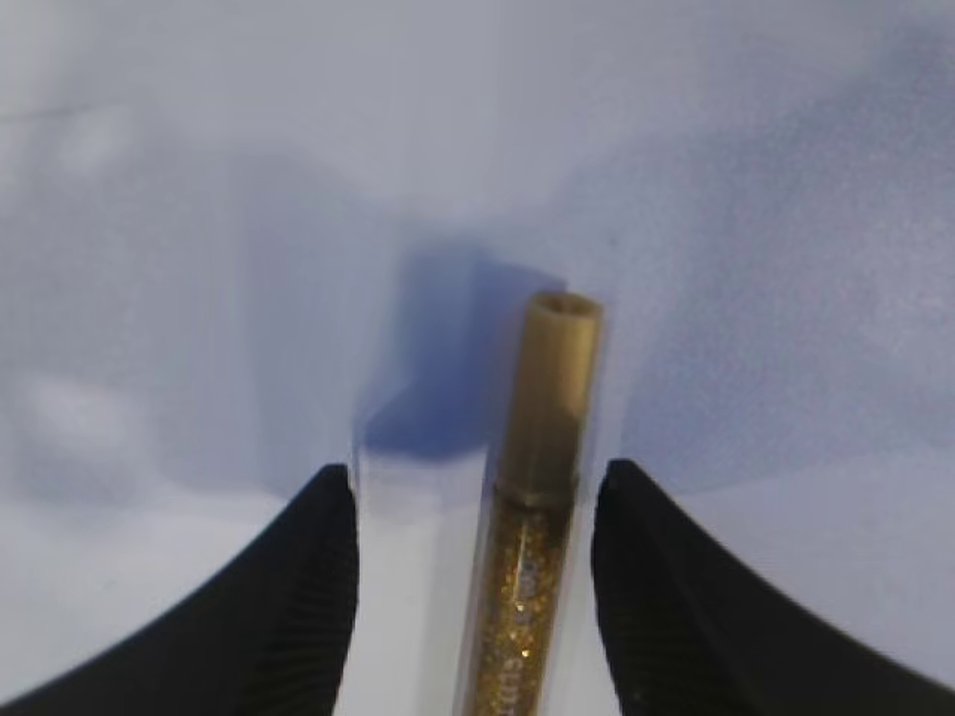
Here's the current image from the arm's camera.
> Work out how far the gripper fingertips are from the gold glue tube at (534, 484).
0.4 in
